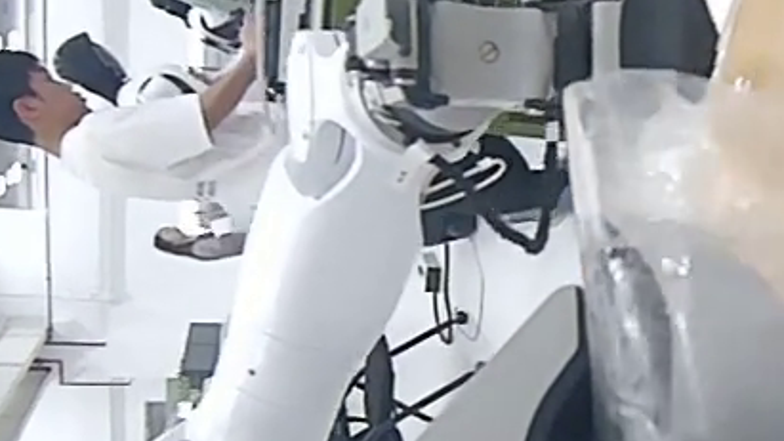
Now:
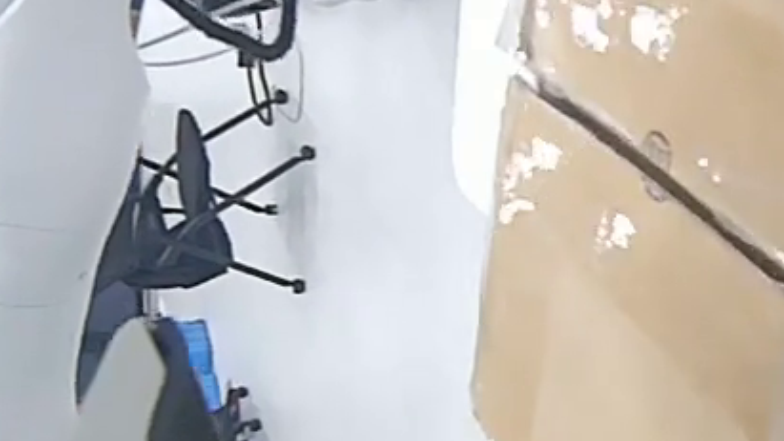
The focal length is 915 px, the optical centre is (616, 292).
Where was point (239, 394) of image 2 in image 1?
out of view
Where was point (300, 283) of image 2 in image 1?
out of view
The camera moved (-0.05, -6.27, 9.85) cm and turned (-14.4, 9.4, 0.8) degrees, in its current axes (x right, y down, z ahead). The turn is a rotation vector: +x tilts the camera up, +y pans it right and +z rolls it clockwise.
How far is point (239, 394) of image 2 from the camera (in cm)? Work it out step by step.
Match in image 1: out of view, so can't triangulate
Estimated depth ≈ 420.4 cm
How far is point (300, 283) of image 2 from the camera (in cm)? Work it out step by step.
Match in image 1: out of view, so can't triangulate
Estimated depth ≈ 345.2 cm
